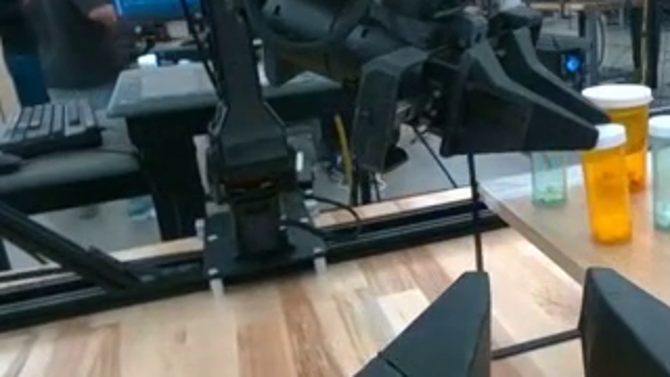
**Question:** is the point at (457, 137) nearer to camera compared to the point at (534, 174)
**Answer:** yes

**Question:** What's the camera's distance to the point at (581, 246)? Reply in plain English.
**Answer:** Seen from the camera, the point at (581, 246) lies at a depth of 35.7 cm.

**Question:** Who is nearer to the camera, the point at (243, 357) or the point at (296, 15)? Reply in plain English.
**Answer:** Depth-wise, of the point at (243, 357) and the point at (296, 15), the nearer is the point at (296, 15).

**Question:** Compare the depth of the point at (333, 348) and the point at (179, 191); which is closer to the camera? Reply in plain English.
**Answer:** Between the point at (179, 191) and the point at (333, 348), the nearer to the camera turns out to be the point at (333, 348).

